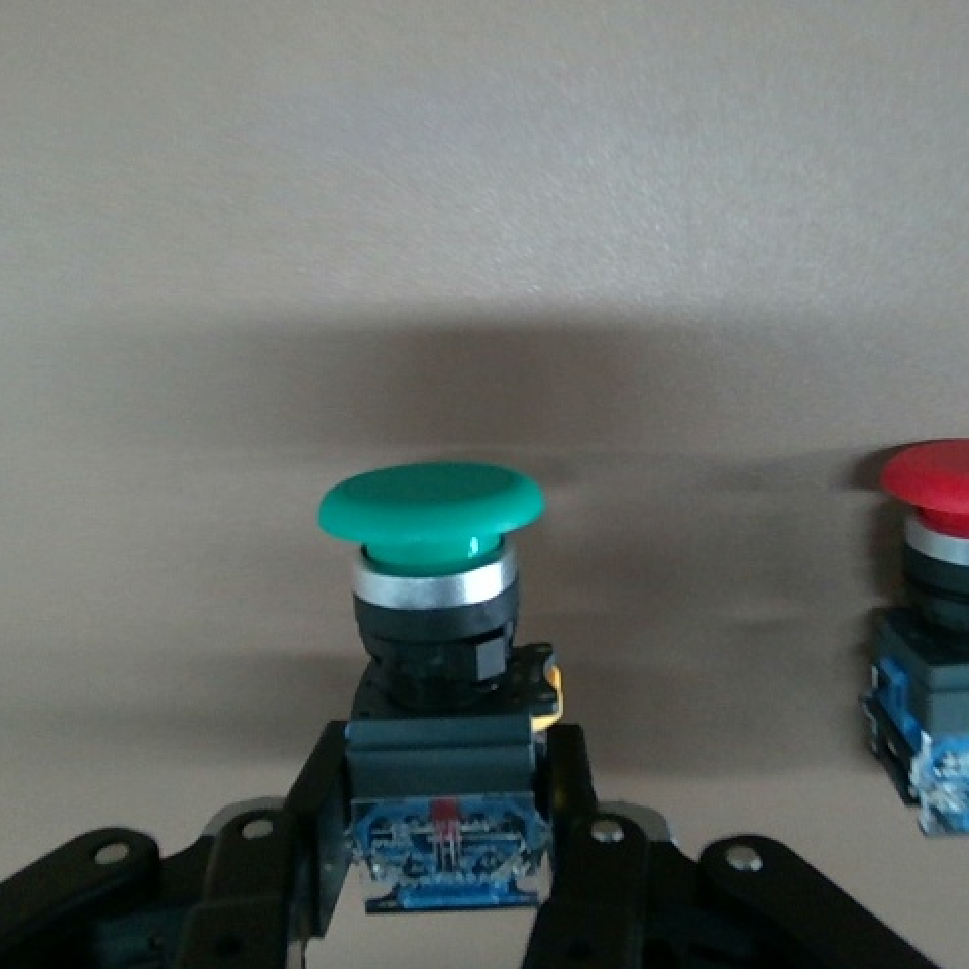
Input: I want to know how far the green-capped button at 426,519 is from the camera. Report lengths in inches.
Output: 5.0 in.
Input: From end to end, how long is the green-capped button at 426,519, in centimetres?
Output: 3.7 cm.
